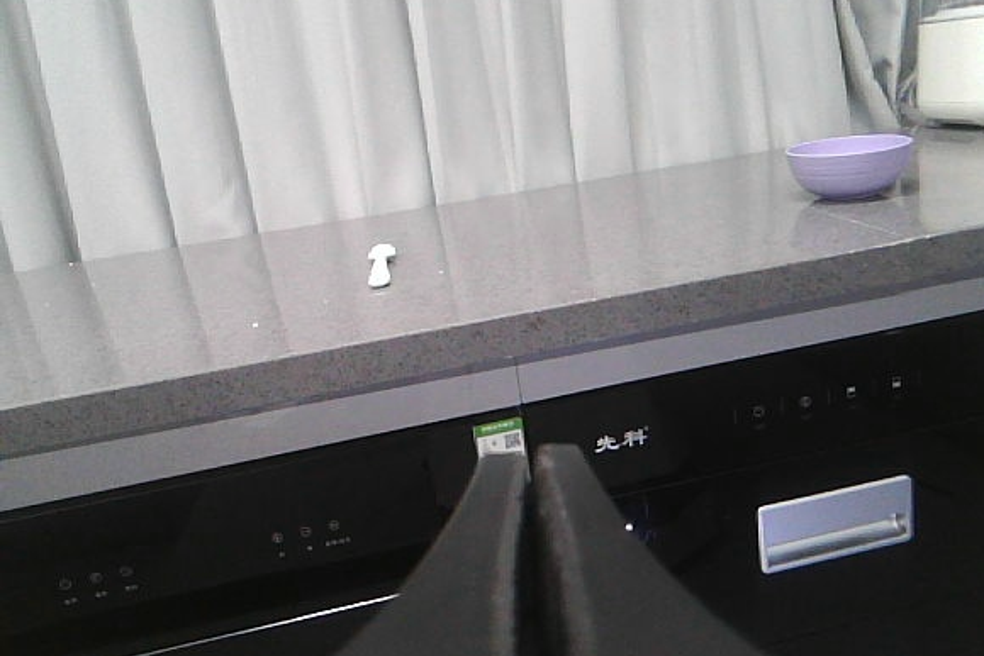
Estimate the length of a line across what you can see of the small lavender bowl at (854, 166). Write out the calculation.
Physical size ≈ 11.6 cm
Edges: (793, 172), (906, 162)
Size in pixels = √((906 − 793)² + (172 − 162)²) = 113 px
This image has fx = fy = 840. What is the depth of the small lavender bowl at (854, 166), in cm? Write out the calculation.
Distance = focal length × physical size / size in pixels = 840 × 11.6 / 113 = 86.2 cm
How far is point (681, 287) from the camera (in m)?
0.703
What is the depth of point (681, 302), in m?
0.706
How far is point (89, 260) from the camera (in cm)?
120.9
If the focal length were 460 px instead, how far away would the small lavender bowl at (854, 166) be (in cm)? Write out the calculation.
Distance = focal length × physical size / size in pixels = 460 × 11.6 / 113 = 47.2 cm
